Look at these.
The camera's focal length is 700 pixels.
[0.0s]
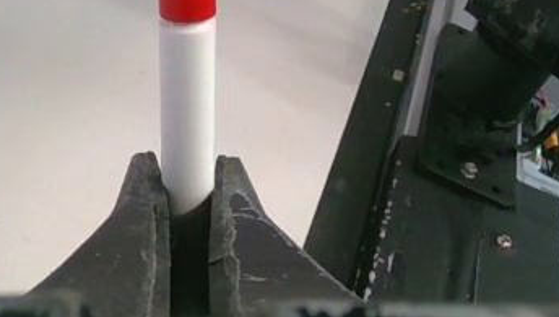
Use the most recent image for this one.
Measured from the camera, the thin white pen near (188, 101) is 10.8 centimeters away.
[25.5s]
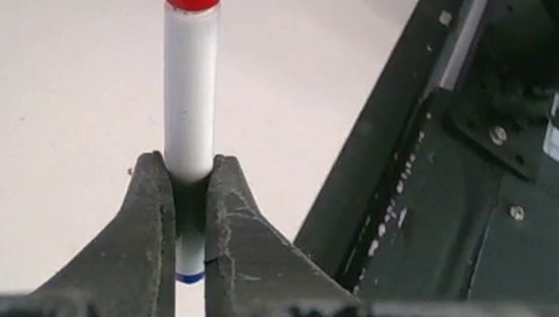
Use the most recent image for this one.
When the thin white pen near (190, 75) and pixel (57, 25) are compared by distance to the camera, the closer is the thin white pen near (190, 75).
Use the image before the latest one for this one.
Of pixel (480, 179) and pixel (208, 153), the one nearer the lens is pixel (208, 153).
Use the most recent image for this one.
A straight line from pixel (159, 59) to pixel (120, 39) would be 2.5 centimeters long.
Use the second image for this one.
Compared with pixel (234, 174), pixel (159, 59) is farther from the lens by 27.2 centimeters.
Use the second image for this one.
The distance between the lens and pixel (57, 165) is 34.4 centimeters.
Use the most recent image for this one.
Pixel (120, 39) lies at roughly 39.7 centimeters from the camera.
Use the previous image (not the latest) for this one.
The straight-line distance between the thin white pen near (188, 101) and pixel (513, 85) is 43.1 centimeters.
